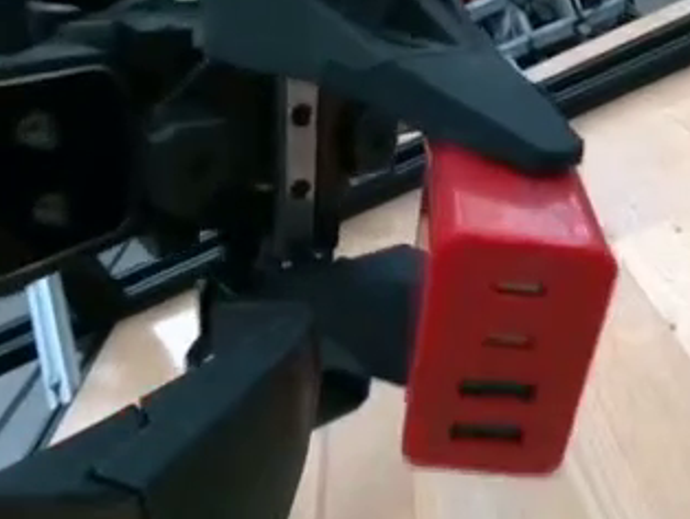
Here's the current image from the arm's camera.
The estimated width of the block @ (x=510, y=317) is 2.8 cm.
